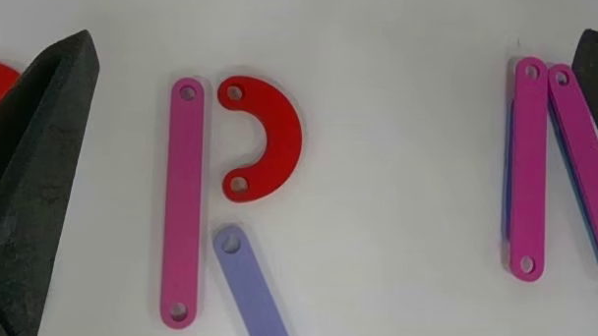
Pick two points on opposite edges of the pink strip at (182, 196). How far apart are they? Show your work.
Actual size ~ 12.9 cm
Endpoints: (177, 328), (188, 78)
Size in the image = sqrt((188 - 177)**2 + (328 - 78)**2) = 250 px
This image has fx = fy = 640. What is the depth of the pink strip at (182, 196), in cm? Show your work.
Depth = focal length * actual size / size in the image = 640 * 12.9 / 250 = 33.0 cm
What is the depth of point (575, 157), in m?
0.375
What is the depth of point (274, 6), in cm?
37.4
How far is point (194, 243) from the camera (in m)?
0.327
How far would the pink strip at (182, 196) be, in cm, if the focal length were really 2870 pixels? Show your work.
Depth = focal length * actual size / size in the image = 2870 * 12.9 / 250 = 148.1 cm
